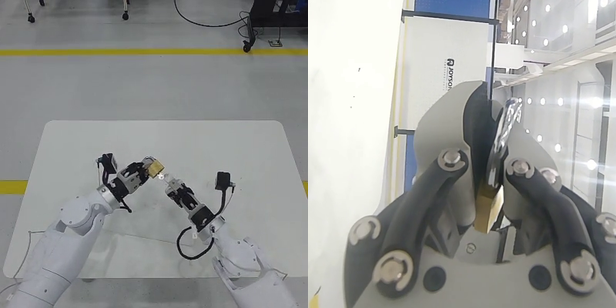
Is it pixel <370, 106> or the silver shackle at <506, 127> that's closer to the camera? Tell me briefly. The silver shackle at <506, 127> is closer to the camera.
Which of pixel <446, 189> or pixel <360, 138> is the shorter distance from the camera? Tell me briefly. Going with pixel <446, 189>.
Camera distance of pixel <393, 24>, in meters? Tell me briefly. 0.55 m.
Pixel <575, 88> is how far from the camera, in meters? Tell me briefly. It's about 5.12 m away.
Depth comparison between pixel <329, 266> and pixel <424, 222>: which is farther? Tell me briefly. Pixel <329, 266> is farther.
